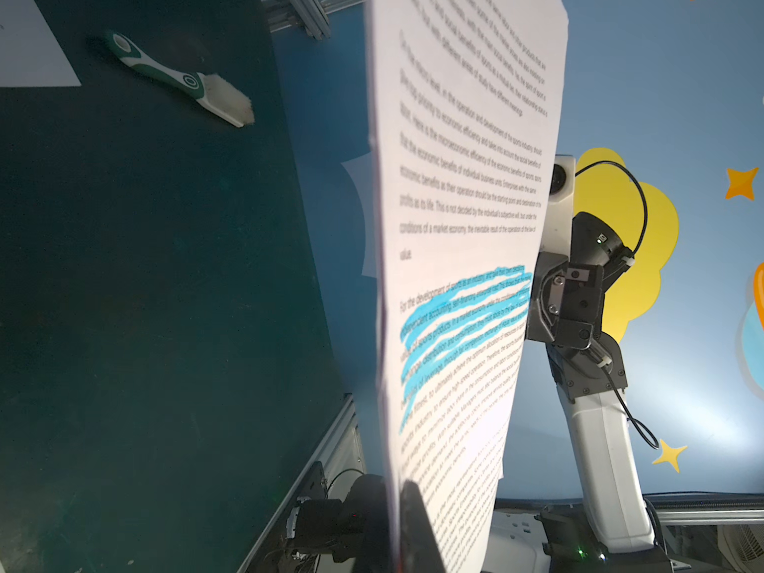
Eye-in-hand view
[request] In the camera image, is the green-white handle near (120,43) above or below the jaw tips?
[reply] Above
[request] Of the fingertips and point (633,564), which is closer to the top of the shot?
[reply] The fingertips
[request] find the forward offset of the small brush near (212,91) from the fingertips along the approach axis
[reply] 376mm
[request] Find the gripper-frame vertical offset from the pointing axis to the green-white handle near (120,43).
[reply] Up by 143mm
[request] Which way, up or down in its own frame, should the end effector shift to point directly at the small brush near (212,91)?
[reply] Up
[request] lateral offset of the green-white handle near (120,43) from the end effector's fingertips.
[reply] Left by 236mm
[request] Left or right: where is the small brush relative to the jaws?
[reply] Left
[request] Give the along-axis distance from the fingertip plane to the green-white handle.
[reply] 286mm
